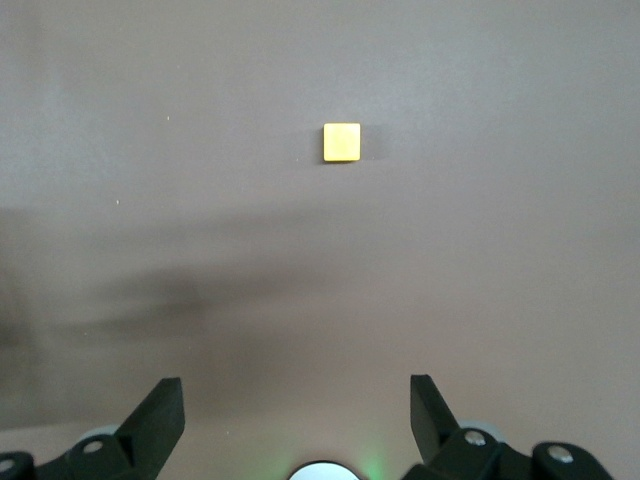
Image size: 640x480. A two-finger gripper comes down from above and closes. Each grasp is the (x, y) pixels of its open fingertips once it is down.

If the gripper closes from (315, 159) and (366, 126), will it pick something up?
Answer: Yes

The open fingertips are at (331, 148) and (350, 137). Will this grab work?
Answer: No

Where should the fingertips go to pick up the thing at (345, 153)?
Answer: [[317, 143], [364, 143]]

